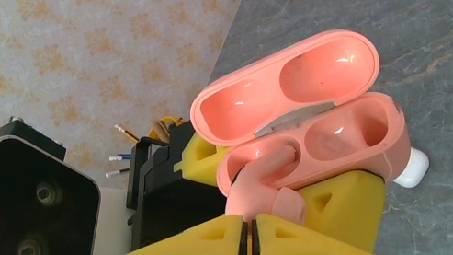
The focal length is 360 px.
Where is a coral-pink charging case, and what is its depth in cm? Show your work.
Position in the image: (301, 98)
Endpoints: (220, 162), (384, 94)
Size in the image = √((384 - 220)² + (162 - 94)²) = 178 px
True size ≈ 5.6 cm
Distance from the camera = focal length × true size / size in the image = 360 × 5.6 / 178 = 11.3 cm
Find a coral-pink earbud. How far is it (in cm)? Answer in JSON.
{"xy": [252, 199], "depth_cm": 9.6}
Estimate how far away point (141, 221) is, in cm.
13.8
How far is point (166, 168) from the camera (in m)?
0.141
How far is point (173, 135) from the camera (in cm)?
15.0
